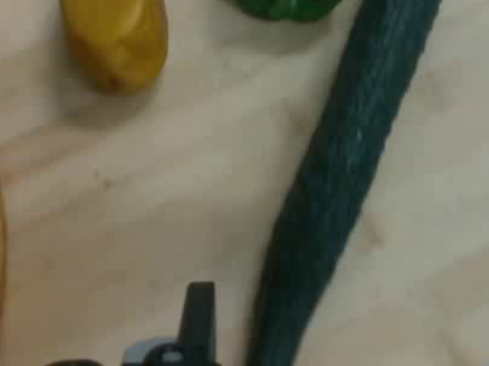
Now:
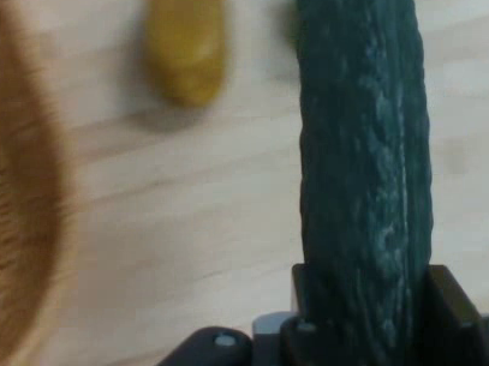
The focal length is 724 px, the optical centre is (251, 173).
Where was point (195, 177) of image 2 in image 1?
[142, 175]
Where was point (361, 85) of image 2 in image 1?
moved
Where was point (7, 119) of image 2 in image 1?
out of view
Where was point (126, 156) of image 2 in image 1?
[61, 168]
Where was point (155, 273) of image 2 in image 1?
[115, 291]
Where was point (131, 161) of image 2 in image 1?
[67, 172]
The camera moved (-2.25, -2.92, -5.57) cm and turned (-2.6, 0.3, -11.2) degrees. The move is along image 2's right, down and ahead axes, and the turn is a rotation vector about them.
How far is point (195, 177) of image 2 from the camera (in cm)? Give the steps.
Match in image 1: (142, 175)
Lens distortion: small
With the camera's turn undone = (142, 175) rotated by (2.6, -0.3, 11.2) degrees = (143, 121)
Disparity in y = 121 - 177 = -56 px
Pixels from centre = 121 - 173 = -52 px
Depth = (focal length * move down - pixels from centre * move ahead) / disparity = (724 * (-2.92) - (-52) * (-5.57)) / (-56) = (-2114.08 - 289.64) / (-56) = -2403.72 / (-56) = 42.9 cm
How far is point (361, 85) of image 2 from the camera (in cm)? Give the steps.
Match in image 1: it moved, so can't triangulate
Depth by eye ~ 16.1 cm
